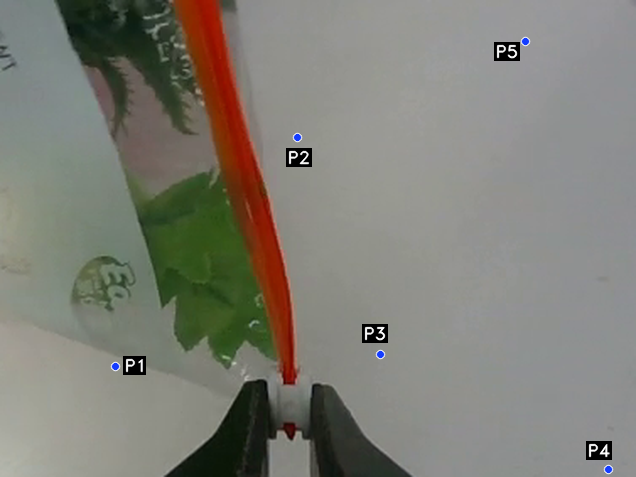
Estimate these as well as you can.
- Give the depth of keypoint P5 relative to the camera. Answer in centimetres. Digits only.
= 56.9
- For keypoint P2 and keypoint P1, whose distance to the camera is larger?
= keypoint P2
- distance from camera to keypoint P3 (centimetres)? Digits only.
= 45.9
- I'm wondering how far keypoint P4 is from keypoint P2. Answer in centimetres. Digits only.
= 35.4
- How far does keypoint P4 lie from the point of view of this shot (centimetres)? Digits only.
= 51.1
